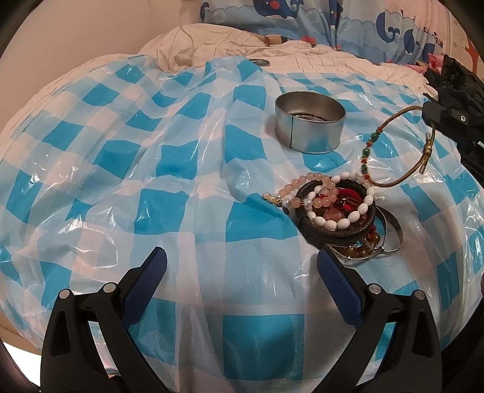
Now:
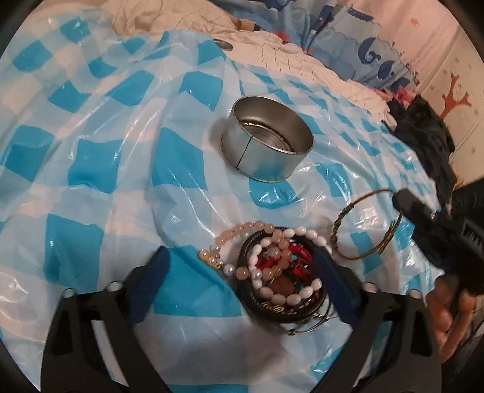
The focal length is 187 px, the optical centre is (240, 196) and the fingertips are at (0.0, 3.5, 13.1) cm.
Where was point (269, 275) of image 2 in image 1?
[318, 203]
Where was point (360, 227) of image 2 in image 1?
[411, 182]
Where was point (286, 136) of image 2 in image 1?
[324, 116]
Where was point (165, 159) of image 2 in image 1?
[232, 144]
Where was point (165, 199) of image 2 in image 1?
[236, 168]
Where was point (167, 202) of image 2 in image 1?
[238, 171]
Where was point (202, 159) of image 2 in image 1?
[262, 143]
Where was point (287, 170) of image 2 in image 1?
[331, 140]
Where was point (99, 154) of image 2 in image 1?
[180, 153]
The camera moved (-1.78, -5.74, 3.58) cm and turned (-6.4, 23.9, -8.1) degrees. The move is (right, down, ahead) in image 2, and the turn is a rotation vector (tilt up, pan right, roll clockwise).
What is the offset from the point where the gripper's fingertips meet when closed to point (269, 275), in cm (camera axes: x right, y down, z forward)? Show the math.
In image 1: (318, 203)
Lens distortion: small
Without the rotation = (318, 203) rotated by (6.4, -23.9, 8.1) degrees = (236, 187)
Disparity in y = 187 - 275 = -88 px
Pixels from centre = 187 - 196 = -9 px
Depth = (focal length * move down - pixels from centre * move ahead) / disparity = (187 * (-5.74) - (-9) * 3.58) / (-88) = (-1073.38 - (-32.22)) / (-88) = -1041.16 / (-88) = 11.8 cm
Right of the camera ≈ 2.0 cm
Down from the camera ≈ 5.4 cm
Offset = (right, down, depth) - fingertips = (2.0, 5.4, 11.8) - (0.0, 3.5, 13.1) = (2.0, 1.9, -1.3) cm
If I closed now, would that point be between the fingertips? maybe
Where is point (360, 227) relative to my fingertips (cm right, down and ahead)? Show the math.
In image 1: (411, 182)
Lens distortion: too large to triangulate
Depth by eye ≈ 21.1 cm
Right of the camera ≈ 16.1 cm
Down from the camera ≈ 4.2 cm
Offset = (right, down, depth) - fingertips = (16.1, 4.2, 21.1) - (0.0, 3.5, 13.1) = (16.1, 0.7, 8.0) cm
If I closed now, would that point be between the fingertips? no
